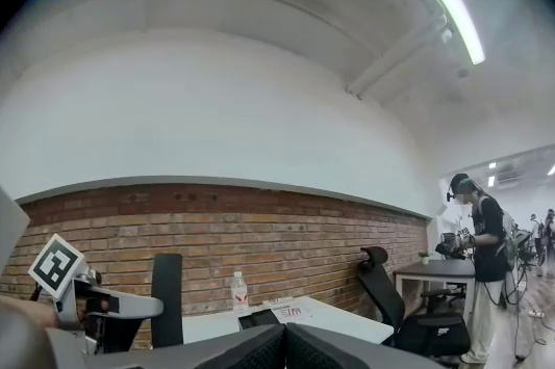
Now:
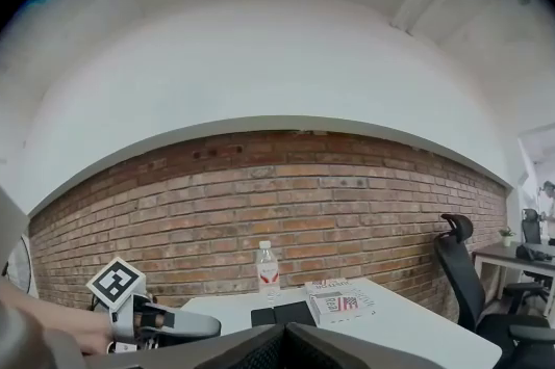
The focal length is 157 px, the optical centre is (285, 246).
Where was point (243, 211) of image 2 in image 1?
[215, 247]
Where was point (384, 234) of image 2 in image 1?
[319, 264]
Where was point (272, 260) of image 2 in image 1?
[242, 284]
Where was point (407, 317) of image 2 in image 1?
[333, 316]
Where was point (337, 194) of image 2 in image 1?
[285, 236]
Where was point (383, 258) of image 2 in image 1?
[318, 281]
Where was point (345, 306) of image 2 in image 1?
[293, 313]
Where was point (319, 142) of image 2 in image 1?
[274, 197]
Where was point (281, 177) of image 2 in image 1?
[245, 222]
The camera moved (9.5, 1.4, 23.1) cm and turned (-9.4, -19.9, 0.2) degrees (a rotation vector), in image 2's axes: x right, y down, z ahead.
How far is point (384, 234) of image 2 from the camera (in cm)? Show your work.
Same point in image 1: (319, 264)
Lens distortion: too large to triangulate
Depth by eye: about 70.7 cm
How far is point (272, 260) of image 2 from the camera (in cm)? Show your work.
Same point in image 1: (242, 284)
Lens distortion: small
Without the rotation = (242, 284) rotated by (9.4, 19.9, -0.2) degrees = (298, 257)
Shift in x = 298 - 272 = 26 px
Pixels from centre = 298 - 285 = 13 px
Depth = (focal length * move right - pixels from centre * move ahead) / shift = (157 * 9.5 - 13 * 23.1) / 26 = (1491.5 - 300.3) / 26 = 1191.2 / 26 = 45.8 cm
